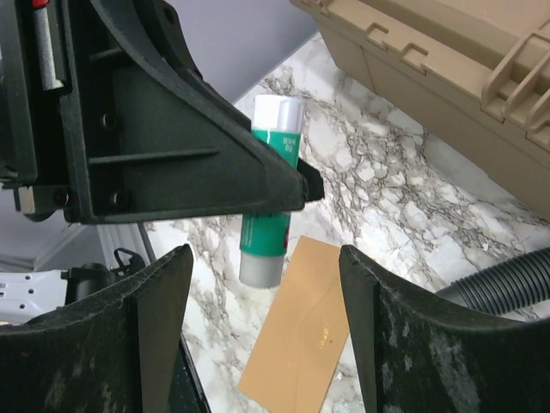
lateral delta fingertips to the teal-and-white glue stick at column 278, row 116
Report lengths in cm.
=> 0.6 right
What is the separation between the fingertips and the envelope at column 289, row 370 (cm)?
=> 32.6
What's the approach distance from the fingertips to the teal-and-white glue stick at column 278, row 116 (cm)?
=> 2.1
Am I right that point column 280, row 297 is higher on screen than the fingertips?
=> no
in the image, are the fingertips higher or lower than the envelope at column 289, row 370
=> higher
